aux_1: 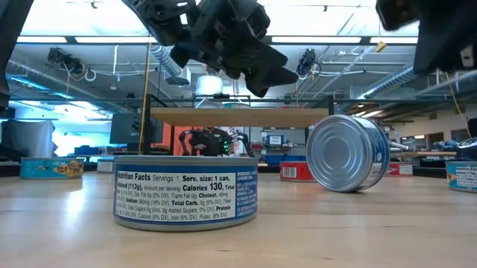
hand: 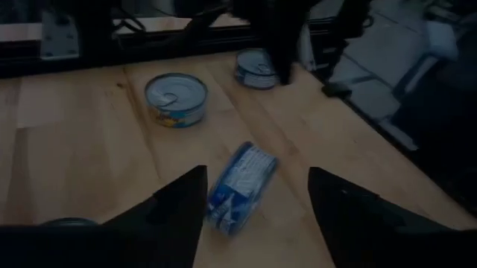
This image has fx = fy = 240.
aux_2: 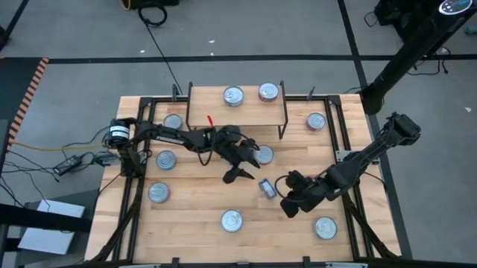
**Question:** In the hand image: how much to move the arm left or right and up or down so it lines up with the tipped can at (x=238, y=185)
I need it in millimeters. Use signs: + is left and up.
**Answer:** [11, -48]

